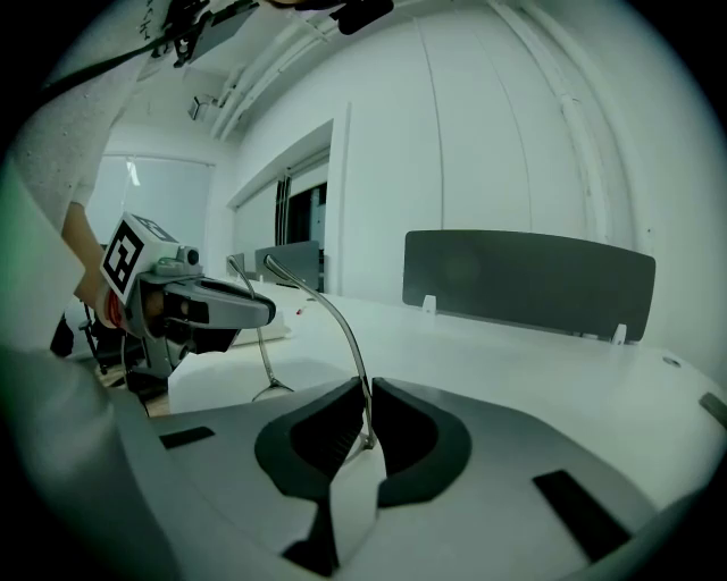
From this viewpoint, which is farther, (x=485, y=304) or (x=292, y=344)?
(x=485, y=304)

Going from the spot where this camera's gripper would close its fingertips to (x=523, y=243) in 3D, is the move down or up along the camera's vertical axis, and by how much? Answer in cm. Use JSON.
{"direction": "up", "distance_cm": 18.3}

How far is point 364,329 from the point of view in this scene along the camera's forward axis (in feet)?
1.277

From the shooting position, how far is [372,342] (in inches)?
12.83

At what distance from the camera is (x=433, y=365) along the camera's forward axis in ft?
0.800

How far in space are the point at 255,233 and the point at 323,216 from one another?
105.2 cm

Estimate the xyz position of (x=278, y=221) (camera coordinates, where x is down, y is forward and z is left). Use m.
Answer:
(-0.663, 1.418, 0.804)

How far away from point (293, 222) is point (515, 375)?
1617mm

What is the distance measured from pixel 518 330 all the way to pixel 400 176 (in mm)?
697

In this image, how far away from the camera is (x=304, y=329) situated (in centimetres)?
37.5

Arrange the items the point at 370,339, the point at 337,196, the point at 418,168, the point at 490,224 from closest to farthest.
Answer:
the point at 370,339, the point at 490,224, the point at 418,168, the point at 337,196

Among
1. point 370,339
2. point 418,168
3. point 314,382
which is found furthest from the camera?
point 418,168

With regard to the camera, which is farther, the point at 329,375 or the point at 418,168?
the point at 418,168

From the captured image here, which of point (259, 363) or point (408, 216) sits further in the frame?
point (408, 216)

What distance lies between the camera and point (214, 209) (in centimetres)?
176.3

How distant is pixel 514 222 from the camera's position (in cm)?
43.6

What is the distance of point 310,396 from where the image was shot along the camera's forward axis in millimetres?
76

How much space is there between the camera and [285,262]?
0.971 m

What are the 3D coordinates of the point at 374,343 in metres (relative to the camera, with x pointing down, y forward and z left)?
(0.096, 0.320, -0.016)

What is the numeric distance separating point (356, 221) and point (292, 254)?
413 mm

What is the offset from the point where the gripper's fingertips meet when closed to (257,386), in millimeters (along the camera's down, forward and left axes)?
(62, 70, 127)

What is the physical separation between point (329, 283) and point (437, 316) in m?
0.567

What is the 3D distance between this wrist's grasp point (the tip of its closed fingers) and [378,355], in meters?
0.180

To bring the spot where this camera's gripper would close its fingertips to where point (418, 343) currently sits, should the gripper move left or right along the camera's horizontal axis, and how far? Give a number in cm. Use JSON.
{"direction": "right", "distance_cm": 11.1}

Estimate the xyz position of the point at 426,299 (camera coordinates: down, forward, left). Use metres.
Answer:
(0.017, 0.515, -0.188)

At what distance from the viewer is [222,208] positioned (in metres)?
1.842

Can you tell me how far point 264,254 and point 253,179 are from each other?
0.997 m
